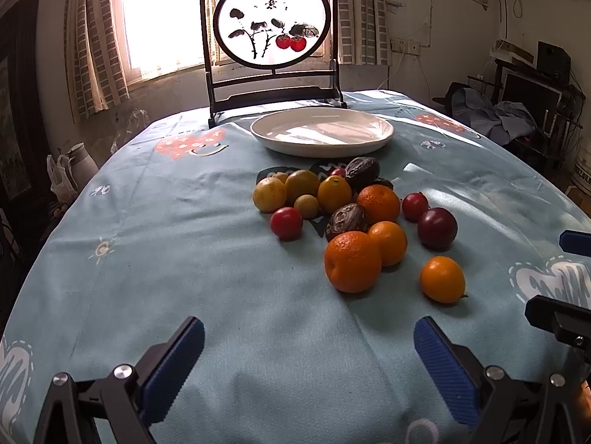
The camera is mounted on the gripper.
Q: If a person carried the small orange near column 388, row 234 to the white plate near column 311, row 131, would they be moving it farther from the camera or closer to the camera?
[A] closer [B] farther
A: [B]
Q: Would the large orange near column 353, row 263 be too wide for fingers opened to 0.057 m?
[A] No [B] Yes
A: [A]
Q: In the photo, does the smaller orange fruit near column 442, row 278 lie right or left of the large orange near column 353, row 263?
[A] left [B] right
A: [B]
